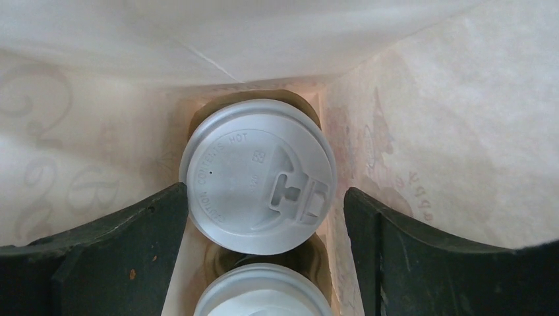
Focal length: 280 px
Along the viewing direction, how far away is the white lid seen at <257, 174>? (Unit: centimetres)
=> 14.4cm
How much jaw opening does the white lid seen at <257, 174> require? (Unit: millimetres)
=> 76mm
